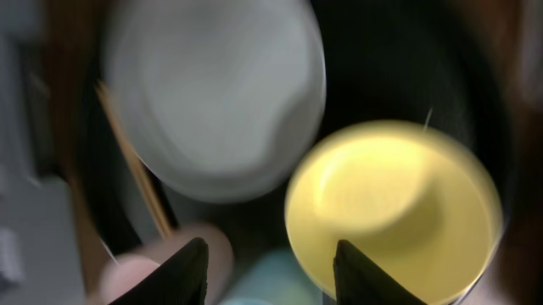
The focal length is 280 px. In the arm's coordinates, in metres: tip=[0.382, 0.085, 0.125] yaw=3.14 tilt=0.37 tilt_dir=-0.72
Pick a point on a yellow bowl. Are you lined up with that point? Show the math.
Yellow bowl: pixel (393, 191)
Spot straight below the gripper: (310, 176)
Gap right in the picture: about 0.057 m
Gap up in the picture: about -0.013 m
Picture right, in the arm's axes = (cos(yaw), sin(yaw)) = (cos(3.14), sin(3.14)) = (-1.000, 0.002)
Picture up, in the arm's axes = (-sin(yaw), cos(yaw)) = (-0.002, -1.000)
Move = gap right * picture right + gap up * picture up = 0.057 * (-1.000, 0.002) + (-0.013) * (-0.002, -1.000) = (-0.057, 0.013) m
New position = tip + move = (0.382, 0.085) + (-0.057, 0.013) = (0.325, 0.098) m
Distance to move = sqrt((-0.057)^2 + 0.013^2) = 0.058 m
Lined up (within 0.02 m)? 0.058 >= 0.02, so no
